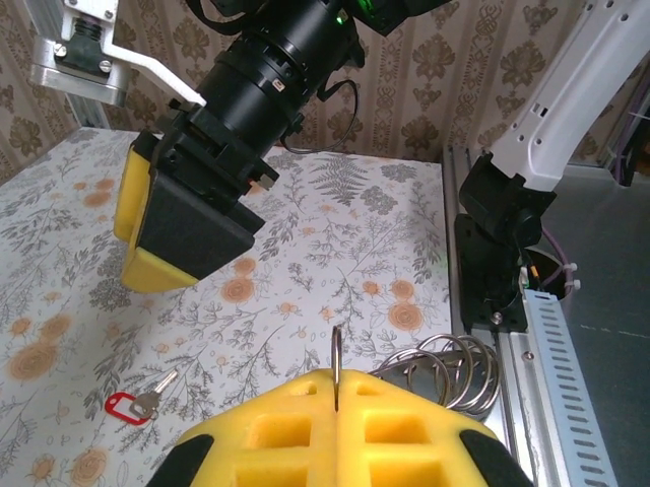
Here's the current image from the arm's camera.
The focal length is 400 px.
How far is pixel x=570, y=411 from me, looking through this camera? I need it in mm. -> Approx. 379 millimeters
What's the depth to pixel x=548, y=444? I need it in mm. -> Approx. 356 millimeters
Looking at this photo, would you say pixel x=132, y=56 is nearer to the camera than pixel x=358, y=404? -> No
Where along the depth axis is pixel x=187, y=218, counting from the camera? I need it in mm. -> Approx. 189 millimeters
